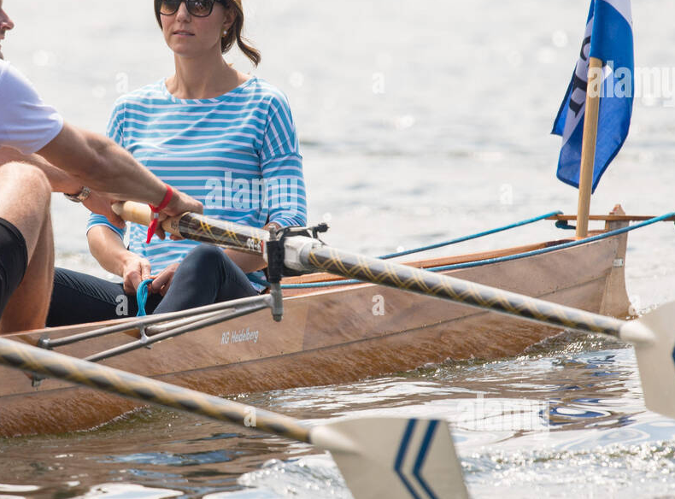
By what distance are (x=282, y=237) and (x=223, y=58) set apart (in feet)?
6.85

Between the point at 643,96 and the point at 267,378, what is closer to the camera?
the point at 267,378

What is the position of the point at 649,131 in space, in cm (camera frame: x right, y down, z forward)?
(310, -117, 2592)

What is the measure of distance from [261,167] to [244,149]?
5.8 inches

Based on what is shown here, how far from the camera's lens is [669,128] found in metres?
26.1

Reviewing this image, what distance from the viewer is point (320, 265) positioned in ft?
26.8

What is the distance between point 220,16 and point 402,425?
3.67 m

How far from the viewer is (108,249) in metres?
10.0

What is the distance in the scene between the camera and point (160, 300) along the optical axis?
9.75m

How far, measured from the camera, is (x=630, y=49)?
11349 millimetres

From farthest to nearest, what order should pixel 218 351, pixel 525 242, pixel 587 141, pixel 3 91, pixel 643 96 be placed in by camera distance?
1. pixel 643 96
2. pixel 525 242
3. pixel 587 141
4. pixel 218 351
5. pixel 3 91

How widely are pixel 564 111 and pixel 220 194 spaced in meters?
2.68

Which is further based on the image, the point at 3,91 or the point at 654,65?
the point at 654,65

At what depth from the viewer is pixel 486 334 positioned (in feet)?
37.4

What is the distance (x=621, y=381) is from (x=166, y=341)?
2048 millimetres

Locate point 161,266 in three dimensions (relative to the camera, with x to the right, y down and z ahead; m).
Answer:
(-0.68, 0.06, 10.02)

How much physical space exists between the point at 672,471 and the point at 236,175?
268 centimetres

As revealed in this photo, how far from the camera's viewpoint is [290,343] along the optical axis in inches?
391

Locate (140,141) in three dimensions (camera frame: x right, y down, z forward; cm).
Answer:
(-77, -42, 1016)

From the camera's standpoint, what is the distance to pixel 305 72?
32836 millimetres

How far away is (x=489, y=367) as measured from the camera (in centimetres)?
1105

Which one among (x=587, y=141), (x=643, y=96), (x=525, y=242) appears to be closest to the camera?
(x=587, y=141)

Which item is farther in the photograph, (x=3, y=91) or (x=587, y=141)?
(x=587, y=141)
